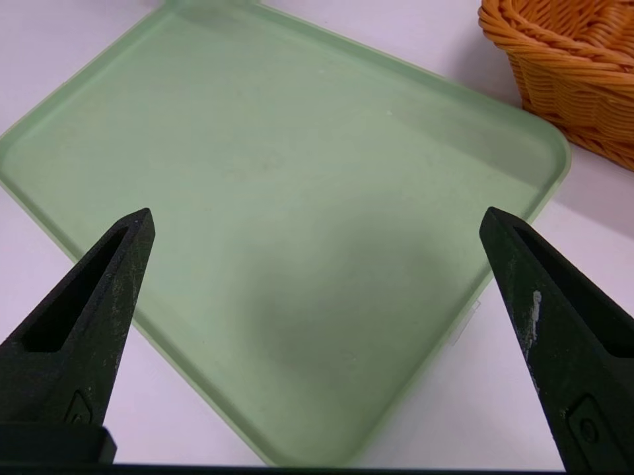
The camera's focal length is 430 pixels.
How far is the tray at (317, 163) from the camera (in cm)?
30.8
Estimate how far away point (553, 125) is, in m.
0.274
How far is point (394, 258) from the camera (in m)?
0.262
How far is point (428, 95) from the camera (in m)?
0.315
